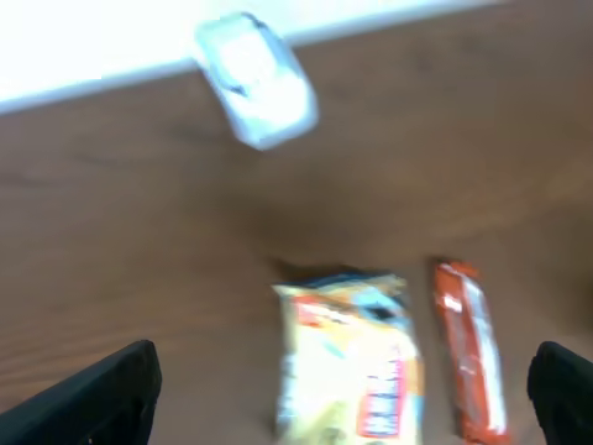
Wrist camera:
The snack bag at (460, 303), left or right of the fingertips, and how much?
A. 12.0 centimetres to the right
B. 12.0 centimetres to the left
A. 12.0 centimetres to the right

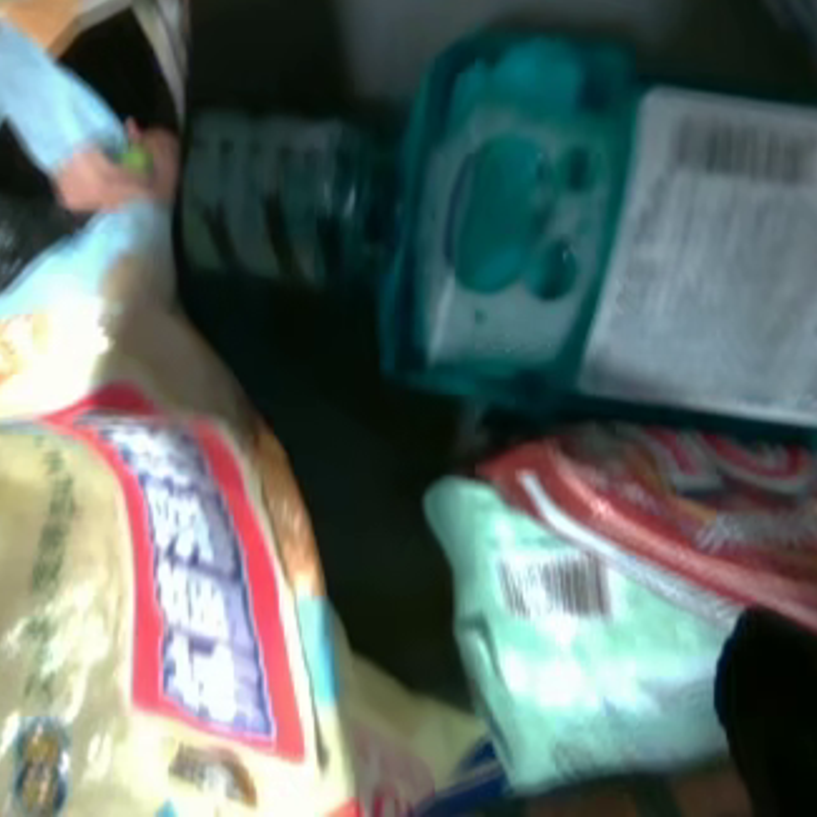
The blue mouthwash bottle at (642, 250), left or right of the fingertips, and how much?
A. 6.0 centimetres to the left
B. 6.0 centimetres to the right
B. 6.0 centimetres to the right

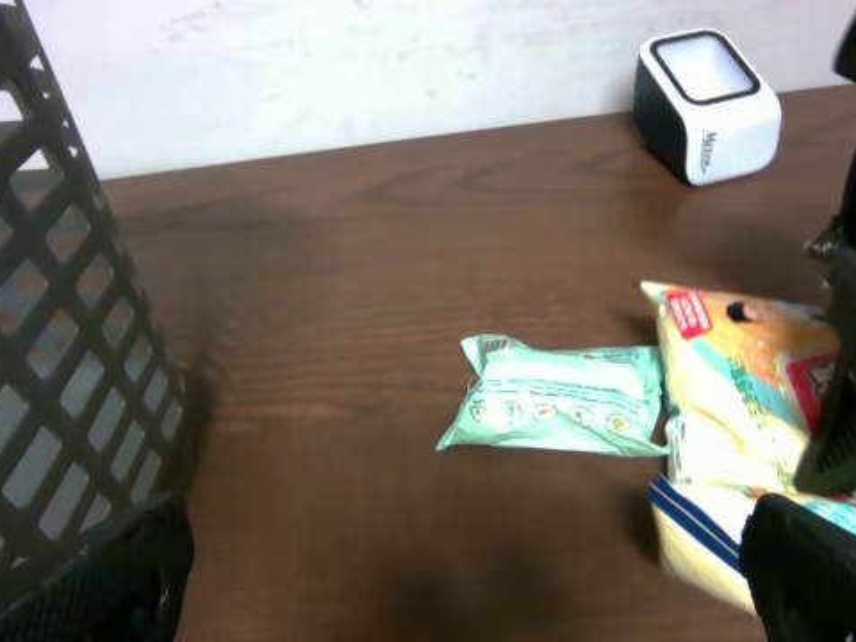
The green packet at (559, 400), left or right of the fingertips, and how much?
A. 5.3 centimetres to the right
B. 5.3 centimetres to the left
A. 5.3 centimetres to the right

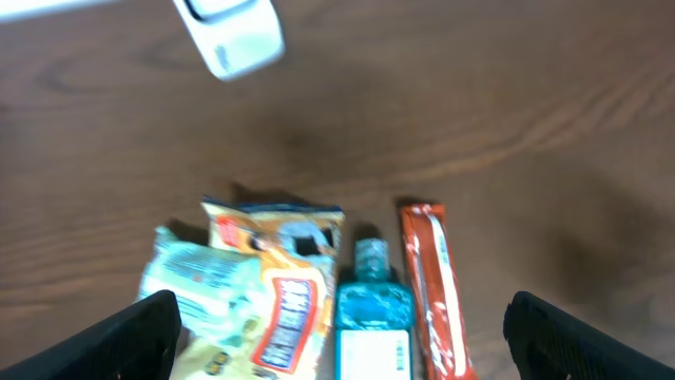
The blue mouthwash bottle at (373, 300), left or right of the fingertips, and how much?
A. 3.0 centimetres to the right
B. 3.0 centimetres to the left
A. 3.0 centimetres to the right

